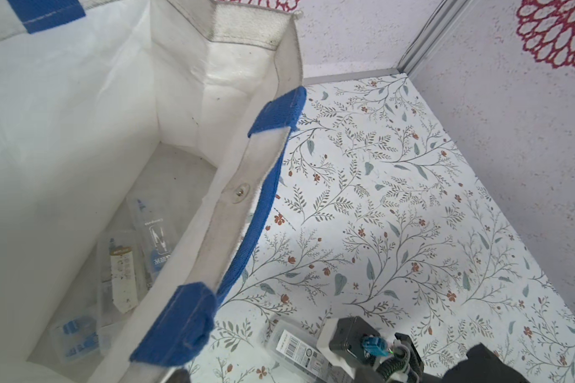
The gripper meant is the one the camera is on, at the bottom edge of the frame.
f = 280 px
(1) what in-plane offset gets the end effector aligned with the bag at [38, 120] in the wrist cam view
Solution: Left by 18.3 cm / up by 5.9 cm
(2) Teleop check — nudging the hand 26 cm forward, would it still be short of the bag at [38, 120]? True or false?
Solution: False
